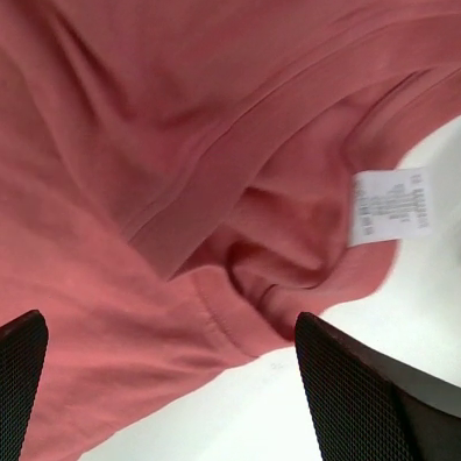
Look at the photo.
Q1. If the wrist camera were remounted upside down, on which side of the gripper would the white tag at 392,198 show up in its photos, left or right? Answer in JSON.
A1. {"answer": "left"}

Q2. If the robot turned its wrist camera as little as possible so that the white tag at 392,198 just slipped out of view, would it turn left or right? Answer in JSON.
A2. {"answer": "left"}

